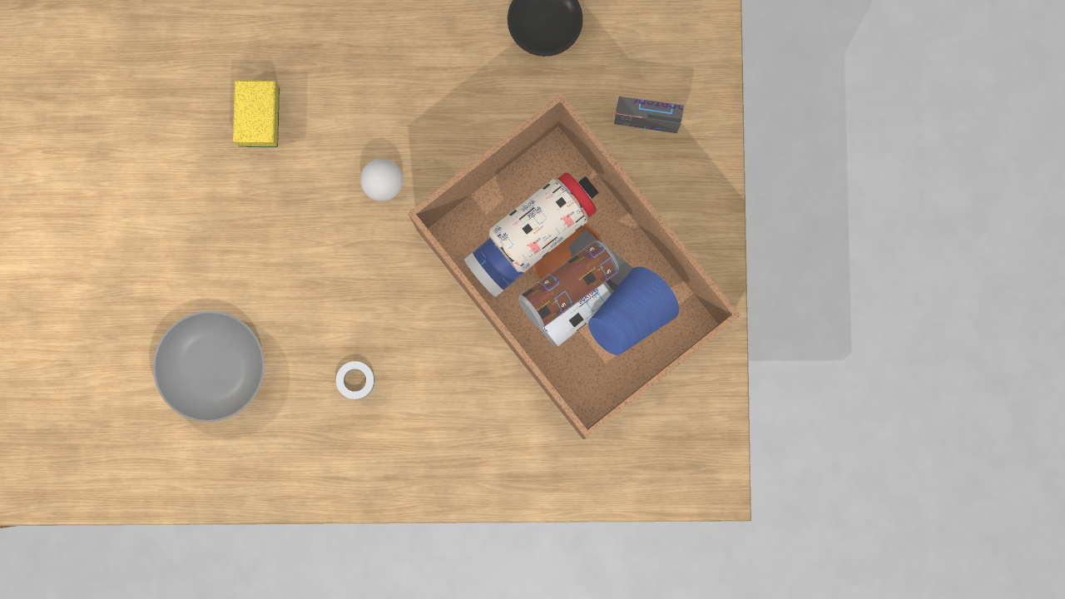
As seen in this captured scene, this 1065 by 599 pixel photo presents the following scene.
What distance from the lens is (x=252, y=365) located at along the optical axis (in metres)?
2.299

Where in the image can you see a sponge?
[255,113]

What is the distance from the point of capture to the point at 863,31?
3.164m

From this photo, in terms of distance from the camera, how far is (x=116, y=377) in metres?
2.311

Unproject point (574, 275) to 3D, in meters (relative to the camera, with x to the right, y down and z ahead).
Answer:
(0.055, -0.031, 2.143)

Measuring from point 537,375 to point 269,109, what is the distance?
1.813ft

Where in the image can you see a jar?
(542,222)

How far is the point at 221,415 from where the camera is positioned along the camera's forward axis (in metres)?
2.280

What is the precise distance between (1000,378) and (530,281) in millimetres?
1200

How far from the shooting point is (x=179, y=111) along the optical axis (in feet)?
7.696

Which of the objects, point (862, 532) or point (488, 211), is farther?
point (862, 532)

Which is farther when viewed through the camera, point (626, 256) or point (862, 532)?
point (862, 532)

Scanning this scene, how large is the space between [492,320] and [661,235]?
0.262 m

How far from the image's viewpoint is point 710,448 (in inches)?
90.54

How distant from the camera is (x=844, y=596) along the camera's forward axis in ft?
10.052

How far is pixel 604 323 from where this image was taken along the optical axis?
2.149 meters

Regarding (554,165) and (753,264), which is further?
(753,264)

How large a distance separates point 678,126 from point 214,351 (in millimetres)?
729

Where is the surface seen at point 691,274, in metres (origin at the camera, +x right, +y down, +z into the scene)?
(0.216, -0.035, 2.216)
